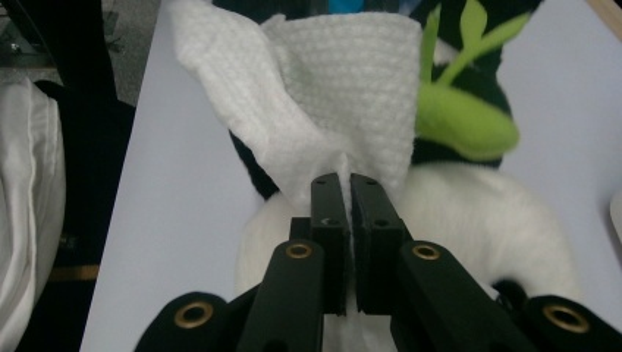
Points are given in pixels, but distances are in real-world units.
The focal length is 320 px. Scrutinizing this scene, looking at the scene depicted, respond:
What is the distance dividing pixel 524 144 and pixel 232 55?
261 mm

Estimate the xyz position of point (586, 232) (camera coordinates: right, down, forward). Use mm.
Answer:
(198, 39, 226)

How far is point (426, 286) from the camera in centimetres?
5.8

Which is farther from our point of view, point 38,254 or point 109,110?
point 109,110

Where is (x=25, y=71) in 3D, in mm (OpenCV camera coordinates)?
(-1040, -389, 1156)

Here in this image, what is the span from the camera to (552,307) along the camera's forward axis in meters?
0.054

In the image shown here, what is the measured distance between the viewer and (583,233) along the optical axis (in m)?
0.226

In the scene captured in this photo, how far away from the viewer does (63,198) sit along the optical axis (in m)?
0.269

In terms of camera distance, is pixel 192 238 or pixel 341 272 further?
pixel 192 238

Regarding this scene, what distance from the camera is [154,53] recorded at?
0.885ft

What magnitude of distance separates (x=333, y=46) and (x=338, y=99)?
0.015 m

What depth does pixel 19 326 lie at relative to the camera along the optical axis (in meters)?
0.219

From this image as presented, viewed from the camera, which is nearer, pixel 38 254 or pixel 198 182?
pixel 198 182

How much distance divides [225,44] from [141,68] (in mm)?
1364

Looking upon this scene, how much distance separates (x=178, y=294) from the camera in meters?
0.178

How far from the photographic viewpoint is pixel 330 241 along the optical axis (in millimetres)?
76

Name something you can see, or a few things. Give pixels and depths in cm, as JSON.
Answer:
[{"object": "white wipe", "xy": [329, 96], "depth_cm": 10.0}]

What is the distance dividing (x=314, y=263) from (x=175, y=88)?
9.18 inches
